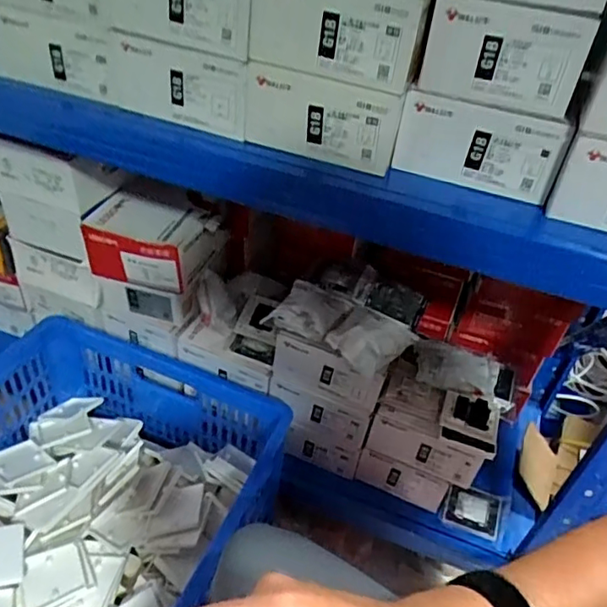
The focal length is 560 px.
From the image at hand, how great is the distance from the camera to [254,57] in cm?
58.6

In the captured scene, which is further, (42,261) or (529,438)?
(529,438)

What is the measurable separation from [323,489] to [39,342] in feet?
1.793

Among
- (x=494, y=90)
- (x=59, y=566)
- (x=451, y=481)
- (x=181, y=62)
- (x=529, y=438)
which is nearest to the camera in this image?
(x=494, y=90)

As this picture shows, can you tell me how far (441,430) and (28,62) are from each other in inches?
29.69

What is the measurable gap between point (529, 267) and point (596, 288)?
0.068 meters

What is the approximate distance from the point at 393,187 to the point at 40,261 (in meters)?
0.643

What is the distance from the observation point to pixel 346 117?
0.594m

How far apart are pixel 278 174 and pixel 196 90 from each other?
0.437 feet

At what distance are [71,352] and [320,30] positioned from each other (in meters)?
0.684

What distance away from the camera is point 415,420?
2.926ft

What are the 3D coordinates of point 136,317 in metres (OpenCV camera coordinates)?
(-0.291, 0.024, 0.975)

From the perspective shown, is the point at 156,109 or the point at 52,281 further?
the point at 52,281

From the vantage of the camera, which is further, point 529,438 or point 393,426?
point 529,438

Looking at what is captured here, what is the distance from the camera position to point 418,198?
607 millimetres

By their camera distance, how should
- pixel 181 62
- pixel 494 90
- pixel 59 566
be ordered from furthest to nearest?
pixel 59 566, pixel 181 62, pixel 494 90

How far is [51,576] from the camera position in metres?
0.788

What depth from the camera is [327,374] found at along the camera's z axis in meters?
0.880

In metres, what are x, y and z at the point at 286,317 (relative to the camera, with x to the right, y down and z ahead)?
(-0.026, 0.021, 0.839)

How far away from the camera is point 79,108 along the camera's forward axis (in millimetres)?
692

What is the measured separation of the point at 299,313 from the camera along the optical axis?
0.837 metres

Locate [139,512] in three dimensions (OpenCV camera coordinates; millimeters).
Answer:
(-255, 326, 873)

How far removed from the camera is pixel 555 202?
0.573 m
